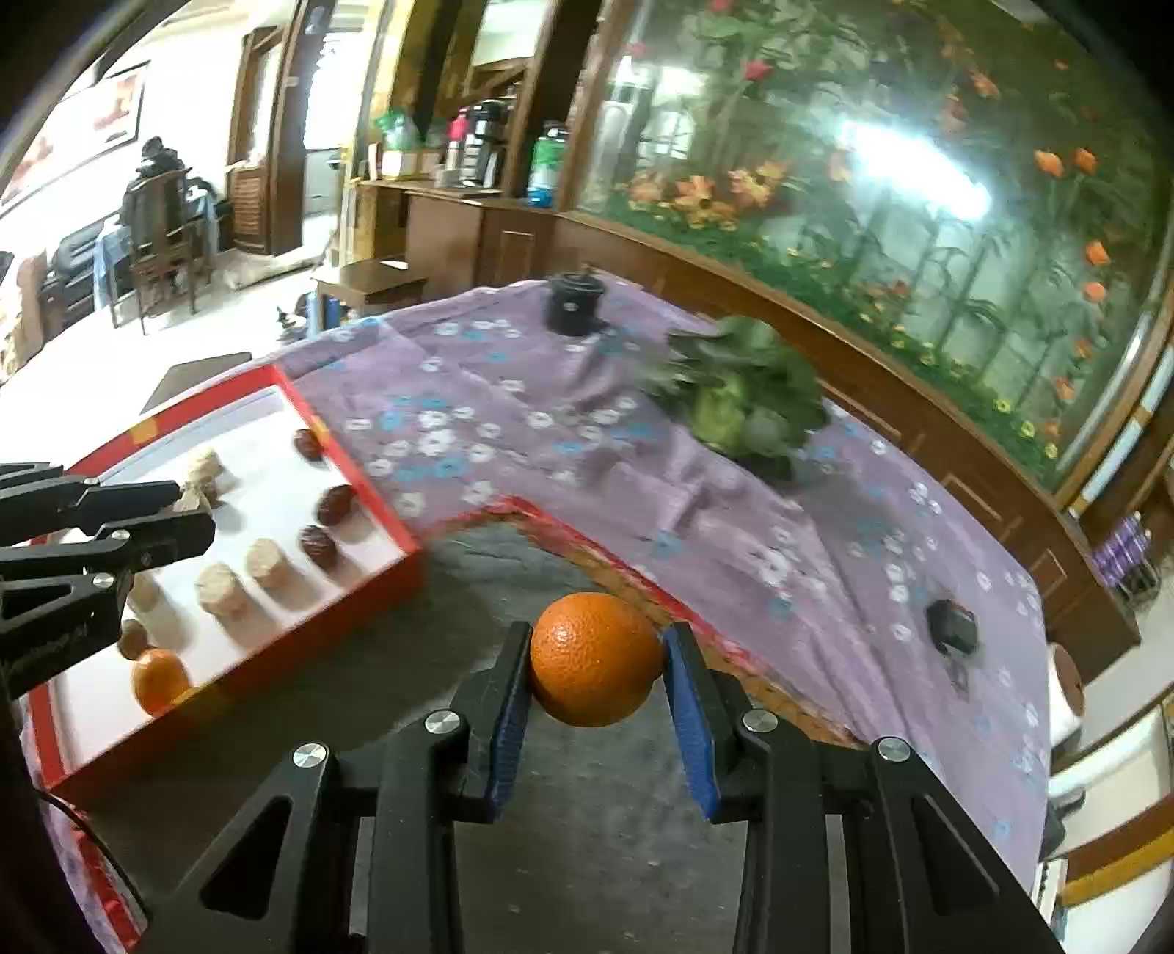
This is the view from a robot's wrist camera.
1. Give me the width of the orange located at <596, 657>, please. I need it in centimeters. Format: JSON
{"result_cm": 3.1}
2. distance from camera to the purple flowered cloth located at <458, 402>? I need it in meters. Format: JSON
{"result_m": 0.352}
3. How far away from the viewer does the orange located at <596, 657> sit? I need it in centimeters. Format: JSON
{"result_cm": 9.8}
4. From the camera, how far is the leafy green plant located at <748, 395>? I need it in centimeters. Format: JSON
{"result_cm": 34.0}
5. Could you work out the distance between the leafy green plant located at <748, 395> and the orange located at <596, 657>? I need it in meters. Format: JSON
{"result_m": 0.303}
